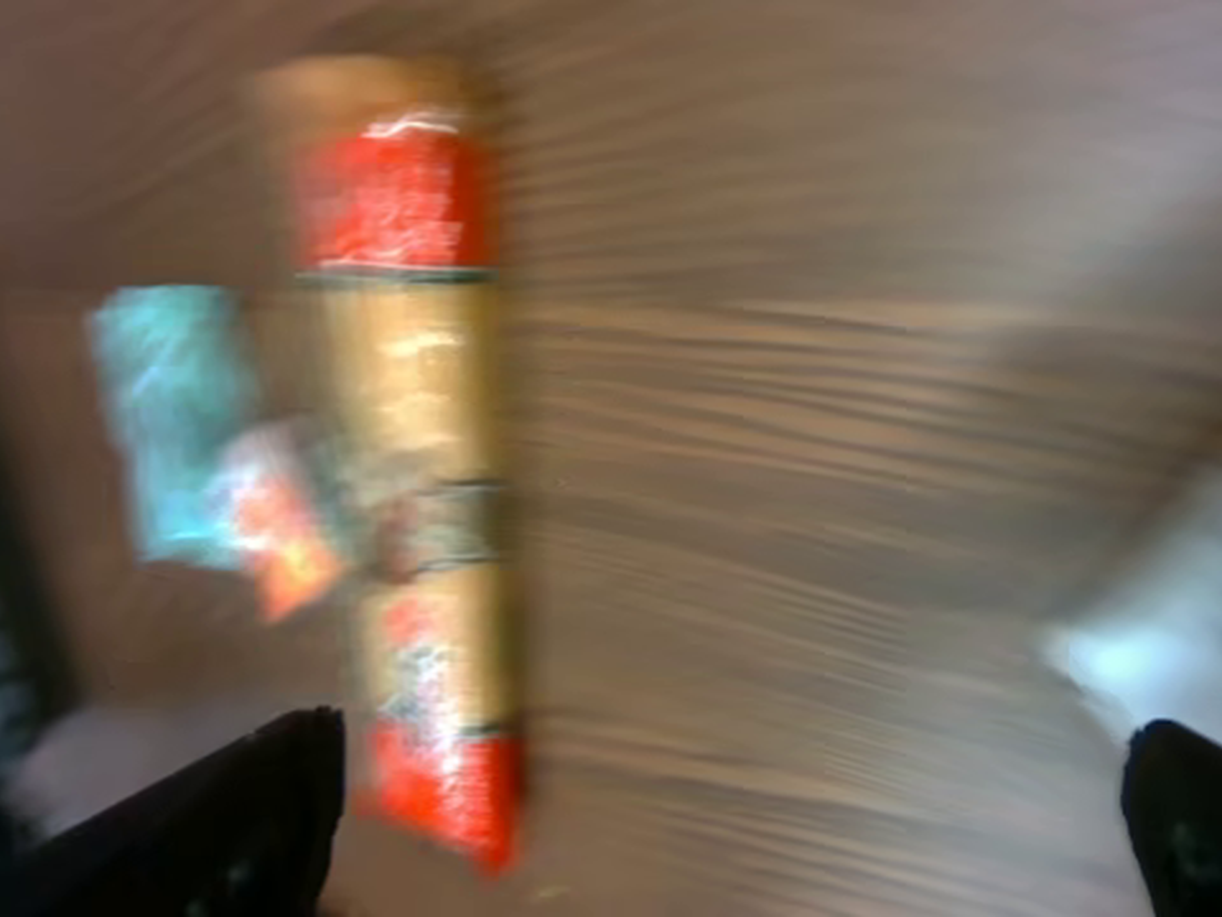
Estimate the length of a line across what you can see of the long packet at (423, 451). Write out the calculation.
Actual span ≈ 32.0 cm
Opposite edges: (365, 56), (485, 867)
Apparent span = sqrt((485 - 365)^2 + (867 - 56)^2) = 820 px
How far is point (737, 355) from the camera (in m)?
0.257
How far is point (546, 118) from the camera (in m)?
0.269
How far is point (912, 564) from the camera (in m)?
0.247
